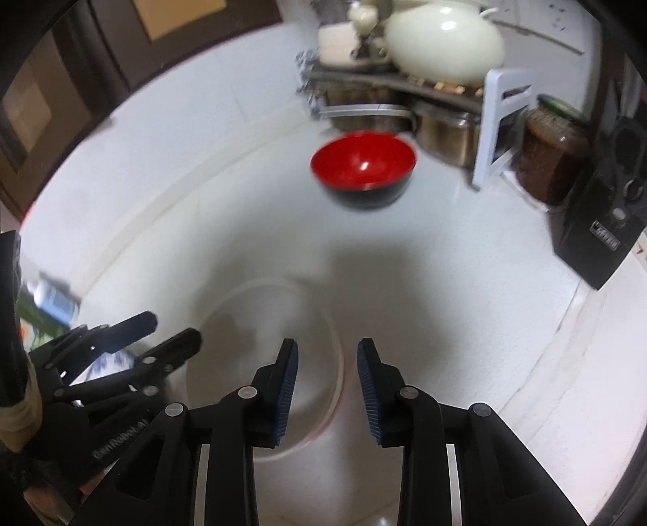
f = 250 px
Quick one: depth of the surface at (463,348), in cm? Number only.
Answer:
18.4
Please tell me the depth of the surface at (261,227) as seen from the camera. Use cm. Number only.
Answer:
31.4
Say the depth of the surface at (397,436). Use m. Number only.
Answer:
0.065
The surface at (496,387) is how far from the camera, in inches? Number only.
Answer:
6.2
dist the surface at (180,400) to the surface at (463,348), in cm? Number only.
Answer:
27.7
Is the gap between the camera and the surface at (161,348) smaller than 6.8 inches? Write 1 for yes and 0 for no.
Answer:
1
